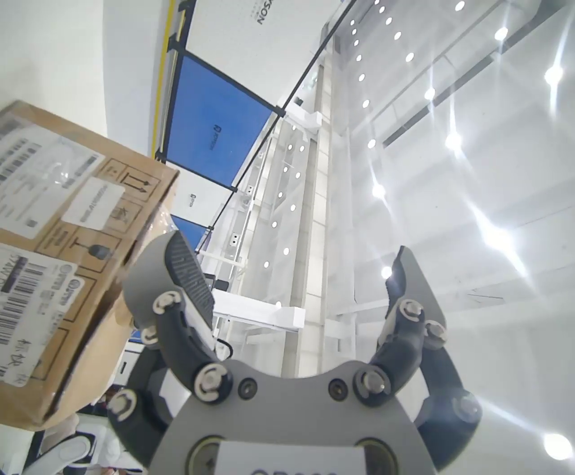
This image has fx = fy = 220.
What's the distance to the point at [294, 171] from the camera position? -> about 673 centimeters
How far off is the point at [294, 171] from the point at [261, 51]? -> about 485 centimeters
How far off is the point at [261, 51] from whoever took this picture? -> about 191 centimeters
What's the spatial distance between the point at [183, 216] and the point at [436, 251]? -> about 473 centimeters
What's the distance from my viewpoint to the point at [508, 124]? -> about 293 centimeters
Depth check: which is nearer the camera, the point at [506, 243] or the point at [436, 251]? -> the point at [506, 243]
